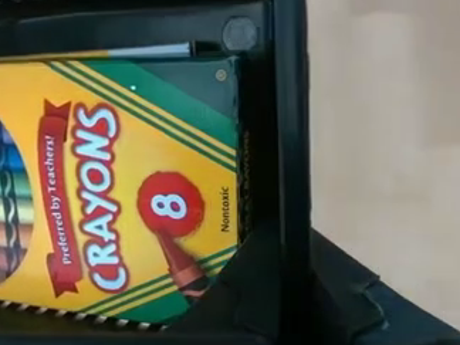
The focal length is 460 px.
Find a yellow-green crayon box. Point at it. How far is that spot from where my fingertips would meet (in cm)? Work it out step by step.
Where the fingertips would meet: at (279, 242), depth ~ 11.0 cm
Yellow-green crayon box: at (83, 148), depth ~ 15.5 cm
Forward = object depth - fingertip depth = 15.5 - 11.0 = 4.5 cm
Right of the fingertips ~ -6.2 cm
Down from the fingertips ~ -2.4 cm
Total distance = sqrt(forward**2 + right**2 + down**2) = sqrt(4.5**2 + (-6.2)**2 + (-2.4)**2) = 8.0 cm
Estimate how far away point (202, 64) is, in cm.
13.9
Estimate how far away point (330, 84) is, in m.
0.370
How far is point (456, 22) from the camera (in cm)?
34.9
